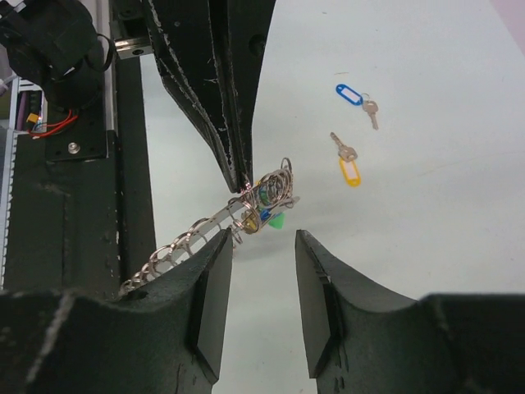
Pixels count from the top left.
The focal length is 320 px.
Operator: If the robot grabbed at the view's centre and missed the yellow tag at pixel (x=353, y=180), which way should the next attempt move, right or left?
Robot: right
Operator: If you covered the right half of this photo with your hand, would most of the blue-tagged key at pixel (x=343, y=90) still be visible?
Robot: no
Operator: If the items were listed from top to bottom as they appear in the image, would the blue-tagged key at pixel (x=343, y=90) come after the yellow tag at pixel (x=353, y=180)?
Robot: no
